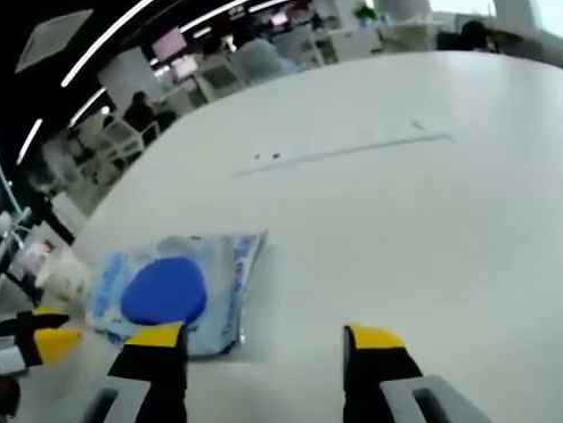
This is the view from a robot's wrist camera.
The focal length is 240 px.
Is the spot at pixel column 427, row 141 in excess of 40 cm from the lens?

no

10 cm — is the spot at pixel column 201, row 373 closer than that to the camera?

no

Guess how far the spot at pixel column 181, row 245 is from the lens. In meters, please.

0.233

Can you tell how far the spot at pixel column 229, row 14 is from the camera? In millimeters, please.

2239

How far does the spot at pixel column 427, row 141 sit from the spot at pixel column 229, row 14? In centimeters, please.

322.3

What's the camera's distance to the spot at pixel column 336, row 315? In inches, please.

5.8

